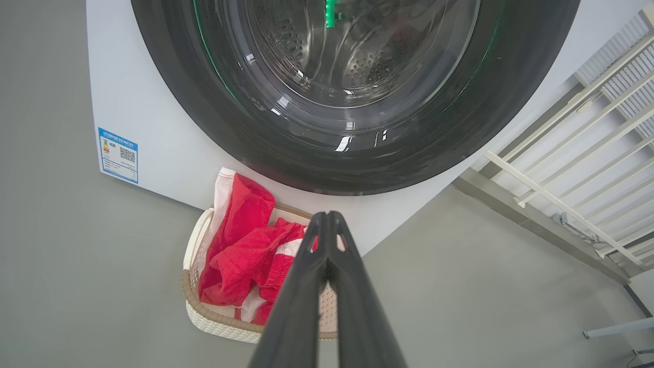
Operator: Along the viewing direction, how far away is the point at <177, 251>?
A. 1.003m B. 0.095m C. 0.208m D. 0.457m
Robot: D. 0.457m
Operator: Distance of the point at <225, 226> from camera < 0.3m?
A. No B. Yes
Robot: A. No
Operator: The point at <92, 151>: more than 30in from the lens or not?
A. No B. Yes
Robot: A. No
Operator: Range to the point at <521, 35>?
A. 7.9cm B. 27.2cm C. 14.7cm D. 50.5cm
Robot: B. 27.2cm
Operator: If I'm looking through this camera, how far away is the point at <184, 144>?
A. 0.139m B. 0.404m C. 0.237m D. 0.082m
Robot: B. 0.404m
